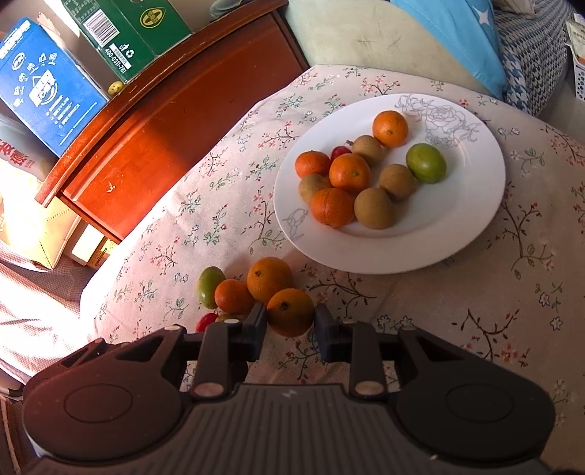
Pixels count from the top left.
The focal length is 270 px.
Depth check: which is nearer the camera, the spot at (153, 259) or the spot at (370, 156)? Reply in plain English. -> Should be the spot at (370, 156).
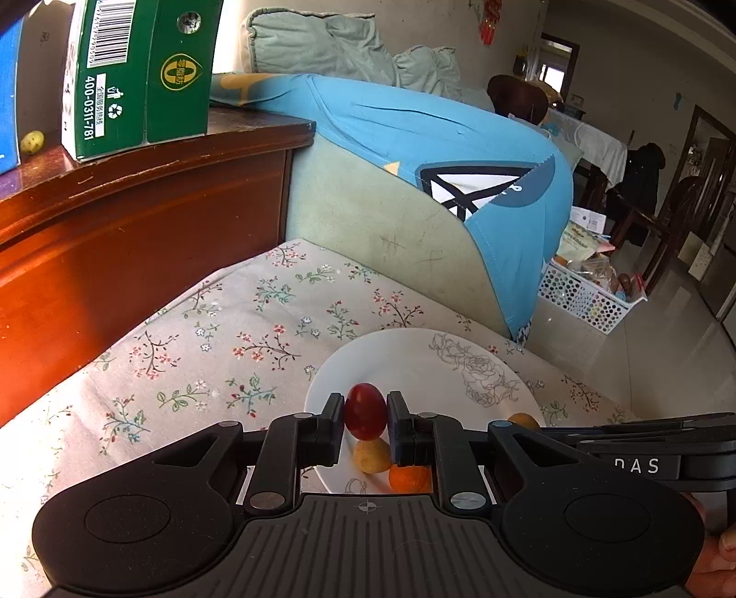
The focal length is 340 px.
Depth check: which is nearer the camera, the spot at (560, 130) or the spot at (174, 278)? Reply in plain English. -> Should be the spot at (174, 278).
